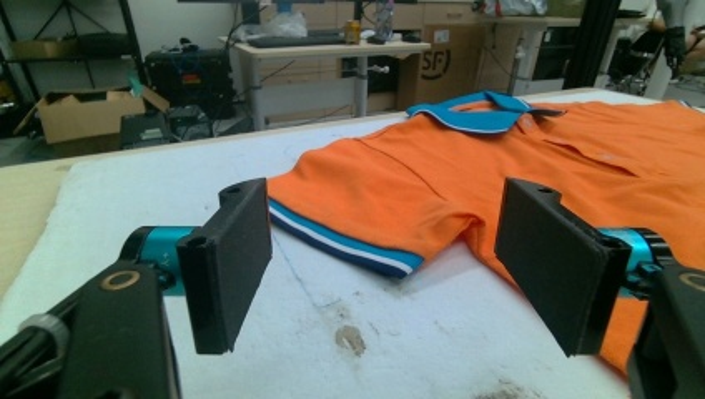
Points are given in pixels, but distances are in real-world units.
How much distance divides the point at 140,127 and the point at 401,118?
133.1 cm

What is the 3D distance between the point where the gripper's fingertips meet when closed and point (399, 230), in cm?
11.5

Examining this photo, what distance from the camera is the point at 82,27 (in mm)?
2478

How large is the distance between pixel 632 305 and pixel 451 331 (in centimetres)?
9.4

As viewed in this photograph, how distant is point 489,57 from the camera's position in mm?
2584

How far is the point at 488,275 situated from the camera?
0.200m

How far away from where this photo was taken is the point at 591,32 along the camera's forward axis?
217.9cm

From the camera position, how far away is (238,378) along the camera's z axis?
0.466ft

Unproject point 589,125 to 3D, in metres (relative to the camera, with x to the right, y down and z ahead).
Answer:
(0.291, -0.091, 0.440)

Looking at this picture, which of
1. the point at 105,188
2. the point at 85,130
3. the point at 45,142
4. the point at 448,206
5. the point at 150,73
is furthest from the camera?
the point at 150,73

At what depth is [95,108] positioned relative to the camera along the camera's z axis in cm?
188.0

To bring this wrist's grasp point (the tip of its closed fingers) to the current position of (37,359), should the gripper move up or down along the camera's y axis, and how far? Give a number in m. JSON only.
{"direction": "down", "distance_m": 0.018}

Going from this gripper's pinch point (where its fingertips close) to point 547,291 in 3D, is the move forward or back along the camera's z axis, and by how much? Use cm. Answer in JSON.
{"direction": "back", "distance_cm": 3.0}

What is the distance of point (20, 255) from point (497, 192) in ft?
1.062

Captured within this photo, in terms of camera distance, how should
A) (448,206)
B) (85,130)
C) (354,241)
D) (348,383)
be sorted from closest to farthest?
(348,383), (354,241), (448,206), (85,130)

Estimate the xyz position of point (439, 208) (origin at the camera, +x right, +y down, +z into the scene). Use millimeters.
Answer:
(58, 6, 239)

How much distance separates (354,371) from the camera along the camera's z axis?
14.6 centimetres

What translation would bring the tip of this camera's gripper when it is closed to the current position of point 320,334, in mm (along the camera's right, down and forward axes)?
(-24, 53, 48)

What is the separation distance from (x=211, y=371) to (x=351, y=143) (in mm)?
251

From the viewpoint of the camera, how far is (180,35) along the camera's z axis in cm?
266.9

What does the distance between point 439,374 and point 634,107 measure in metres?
0.560

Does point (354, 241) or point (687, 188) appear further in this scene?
point (687, 188)

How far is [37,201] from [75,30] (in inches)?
118.19

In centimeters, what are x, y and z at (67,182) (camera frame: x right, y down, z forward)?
(-23.0, -1.4, 28.8)

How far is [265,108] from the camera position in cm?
182.3

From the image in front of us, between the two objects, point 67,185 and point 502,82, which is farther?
point 502,82

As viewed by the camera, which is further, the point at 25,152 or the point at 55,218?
the point at 25,152
